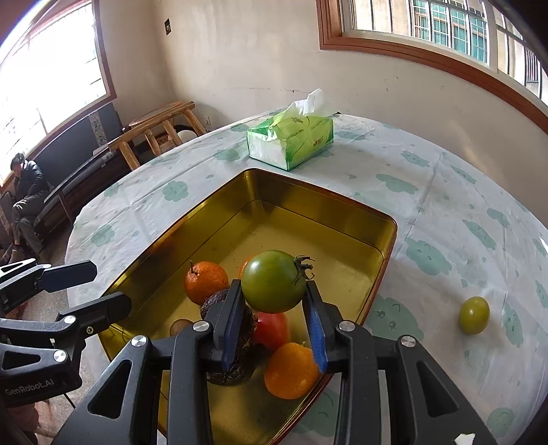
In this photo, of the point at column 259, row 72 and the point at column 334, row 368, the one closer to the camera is the point at column 334, row 368.
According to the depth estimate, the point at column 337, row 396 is 11.8 cm from the camera.
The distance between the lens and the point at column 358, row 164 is 31.5 cm.
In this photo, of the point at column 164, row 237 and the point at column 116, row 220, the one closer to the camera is the point at column 164, row 237.
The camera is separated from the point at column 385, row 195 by 25.9 cm.
